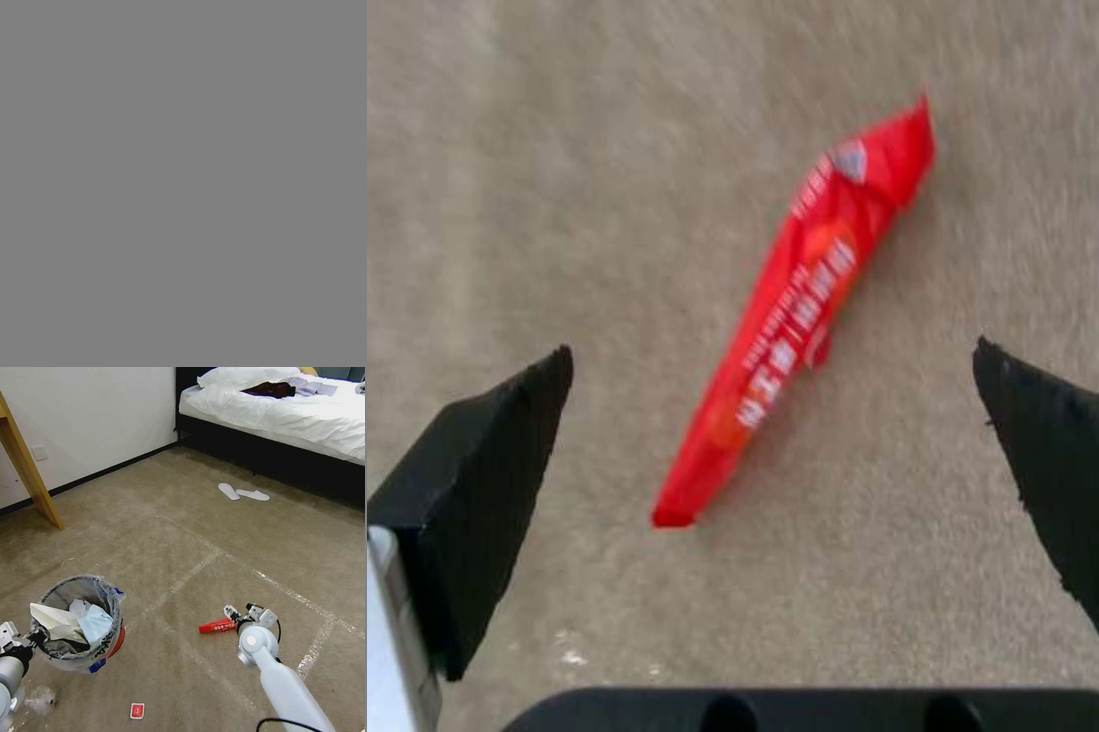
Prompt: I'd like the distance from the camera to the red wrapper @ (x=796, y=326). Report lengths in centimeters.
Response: 26.0 centimetres or so.

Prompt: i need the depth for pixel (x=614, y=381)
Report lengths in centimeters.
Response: 33.3 centimetres or so.

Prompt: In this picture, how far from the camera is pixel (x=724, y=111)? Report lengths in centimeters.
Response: Close to 32.0 centimetres.

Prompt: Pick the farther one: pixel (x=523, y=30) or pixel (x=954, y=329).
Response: Pixel (x=523, y=30).

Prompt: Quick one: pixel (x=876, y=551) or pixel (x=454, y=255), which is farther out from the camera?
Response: It's pixel (x=454, y=255).

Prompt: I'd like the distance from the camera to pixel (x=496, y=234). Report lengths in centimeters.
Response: 38.6 centimetres or so.

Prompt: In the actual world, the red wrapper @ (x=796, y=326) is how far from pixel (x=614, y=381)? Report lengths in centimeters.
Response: That's roughly 13.7 centimetres.

